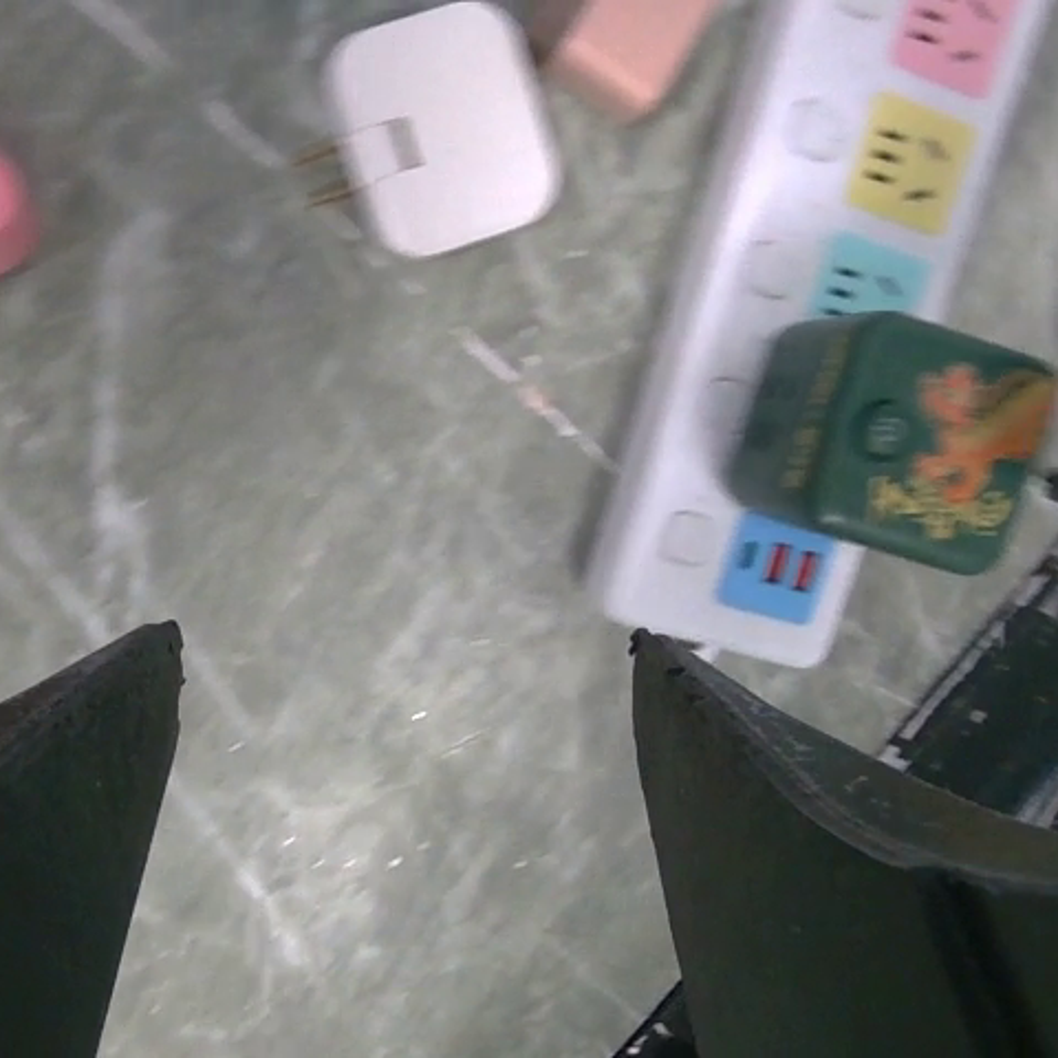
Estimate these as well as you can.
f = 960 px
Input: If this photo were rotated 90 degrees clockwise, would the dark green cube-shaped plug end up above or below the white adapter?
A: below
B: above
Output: A
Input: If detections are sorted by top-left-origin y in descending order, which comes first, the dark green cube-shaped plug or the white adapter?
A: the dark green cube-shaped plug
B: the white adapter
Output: A
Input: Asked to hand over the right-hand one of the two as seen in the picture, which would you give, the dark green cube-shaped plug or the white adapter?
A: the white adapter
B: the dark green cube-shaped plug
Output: B
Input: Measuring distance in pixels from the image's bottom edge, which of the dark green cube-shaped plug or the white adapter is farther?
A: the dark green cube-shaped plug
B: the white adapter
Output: B
